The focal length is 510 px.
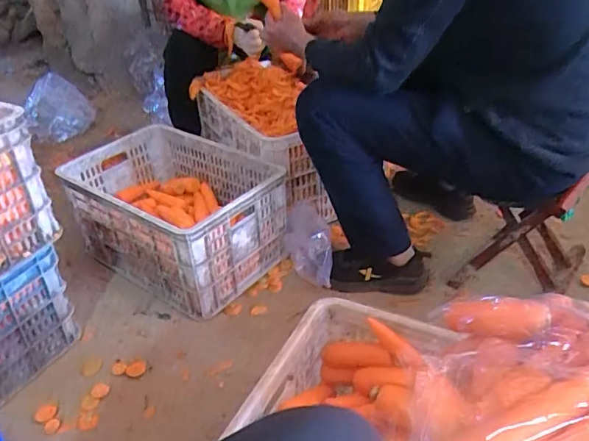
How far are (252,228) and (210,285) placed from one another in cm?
17.1

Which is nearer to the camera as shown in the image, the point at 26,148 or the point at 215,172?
the point at 26,148

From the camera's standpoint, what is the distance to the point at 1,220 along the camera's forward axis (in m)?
0.934

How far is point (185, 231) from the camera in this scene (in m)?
1.059

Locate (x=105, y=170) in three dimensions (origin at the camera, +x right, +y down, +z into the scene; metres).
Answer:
(-0.543, -0.143, 1.455)

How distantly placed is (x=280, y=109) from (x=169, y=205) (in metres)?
0.412

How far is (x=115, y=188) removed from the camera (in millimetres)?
1483

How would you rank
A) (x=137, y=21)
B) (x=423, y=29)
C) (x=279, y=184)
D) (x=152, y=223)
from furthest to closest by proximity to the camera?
1. (x=137, y=21)
2. (x=279, y=184)
3. (x=152, y=223)
4. (x=423, y=29)

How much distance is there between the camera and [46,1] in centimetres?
249.9

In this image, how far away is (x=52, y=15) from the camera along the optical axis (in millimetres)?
2510

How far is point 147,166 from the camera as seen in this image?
1.547 meters

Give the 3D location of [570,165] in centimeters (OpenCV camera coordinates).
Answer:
(54.8, -11.0, 100.6)

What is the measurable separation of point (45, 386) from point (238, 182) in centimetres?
66.8

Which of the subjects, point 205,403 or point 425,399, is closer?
point 425,399

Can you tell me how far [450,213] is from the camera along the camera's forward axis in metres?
1.521

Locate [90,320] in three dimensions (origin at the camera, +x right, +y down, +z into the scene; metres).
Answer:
(-0.487, 0.240, 1.211)

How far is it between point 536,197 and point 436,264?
341 mm

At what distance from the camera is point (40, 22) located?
2.411 metres

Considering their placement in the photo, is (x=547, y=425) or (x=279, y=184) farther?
(x=279, y=184)

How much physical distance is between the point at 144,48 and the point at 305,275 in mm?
1640

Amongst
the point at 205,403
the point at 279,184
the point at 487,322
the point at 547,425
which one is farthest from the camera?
the point at 279,184

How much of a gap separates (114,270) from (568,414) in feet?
3.656

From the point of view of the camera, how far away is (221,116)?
1.568 metres
